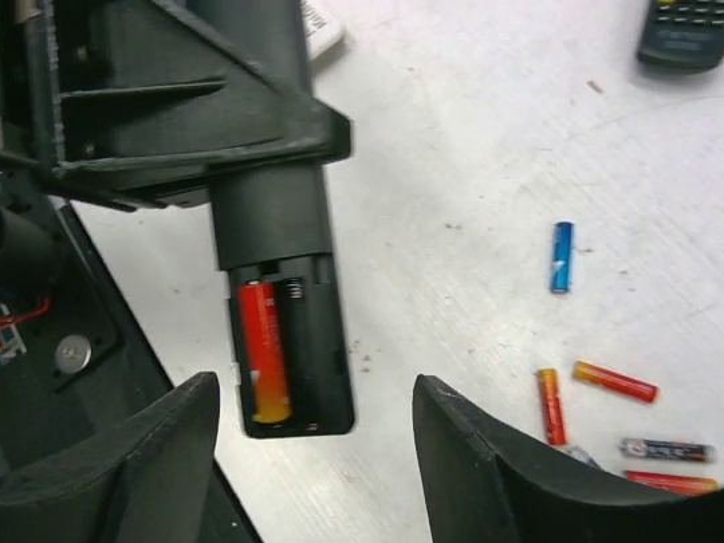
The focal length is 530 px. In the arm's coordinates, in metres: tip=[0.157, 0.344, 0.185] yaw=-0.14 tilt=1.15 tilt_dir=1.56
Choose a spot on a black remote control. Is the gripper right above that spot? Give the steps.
Black remote control: at (685, 32)
Where the gripper would land: (323, 391)
Offset right in the picture ≈ 0.183 m
Offset up in the picture ≈ 0.228 m
Picture right, in the arm's axes = (cos(yaw), sin(yaw)) = (cos(-0.14), sin(-0.14)) = (0.990, -0.140)
Picture up, in the arm's axes = (-sin(yaw), cos(yaw)) = (0.140, 0.990)
Move = offset right · picture right + offset up · picture up = 0.183 · (0.990, -0.140) + 0.228 · (0.140, 0.990) = (0.213, 0.200) m
New position = tip + move = (0.157, 0.344) + (0.213, 0.200) = (0.370, 0.544) m
Length of the move = √(0.213² + 0.200²) = 0.292 m
Lined up (within 0.02 m)? 0.292 ≥ 0.02, so no
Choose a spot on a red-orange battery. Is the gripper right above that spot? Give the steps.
Red-orange battery: at (260, 318)
Where the gripper would land: (323, 391)
Offset right in the picture ≈ -0.017 m
Offset up in the picture ≈ 0.022 m
Picture right, in the arm's axes = (cos(yaw), sin(yaw)) = (cos(-0.14), sin(-0.14)) = (0.990, -0.140)
Picture up, in the arm's axes = (-sin(yaw), cos(yaw)) = (0.140, 0.990)
Move = offset right · picture right + offset up · picture up = -0.017 · (0.990, -0.140) + 0.022 · (0.140, 0.990) = (-0.014, 0.024) m
New position = tip + move = (0.157, 0.344) + (-0.014, 0.024) = (0.143, 0.368) m
Length of the move = √((-0.014)² + 0.024²) = 0.028 m
Lined up (within 0.02 m)? 0.028 ≥ 0.02, so no
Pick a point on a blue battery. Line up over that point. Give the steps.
Blue battery: at (561, 268)
Where the gripper would land: (323, 391)
Offset right in the picture ≈ 0.101 m
Offset up in the picture ≈ 0.091 m
Picture right, in the arm's axes = (cos(yaw), sin(yaw)) = (cos(-0.14), sin(-0.14)) = (0.990, -0.140)
Picture up, in the arm's axes = (-sin(yaw), cos(yaw)) = (0.140, 0.990)
Move = offset right · picture right + offset up · picture up = 0.101 · (0.990, -0.140) + 0.091 · (0.140, 0.990) = (0.113, 0.076) m
New position = tip + move = (0.157, 0.344) + (0.113, 0.076) = (0.270, 0.420) m
Length of the move = √(0.113² + 0.076²) = 0.136 m
Lined up already (within 0.02 m)? 0.136 ≥ 0.02, so no
